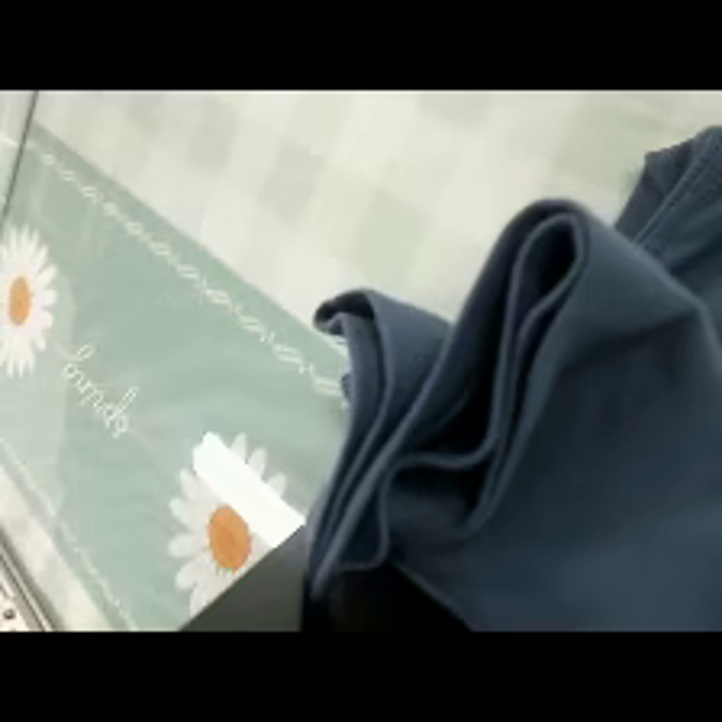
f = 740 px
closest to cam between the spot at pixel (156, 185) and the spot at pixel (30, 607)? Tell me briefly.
That would be the spot at pixel (156, 185).
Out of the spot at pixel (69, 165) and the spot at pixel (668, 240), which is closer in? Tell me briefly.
I'd say the spot at pixel (668, 240).
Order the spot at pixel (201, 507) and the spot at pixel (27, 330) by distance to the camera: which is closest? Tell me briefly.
The spot at pixel (201, 507).
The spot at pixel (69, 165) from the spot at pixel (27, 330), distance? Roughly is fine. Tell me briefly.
Around 15 cm.
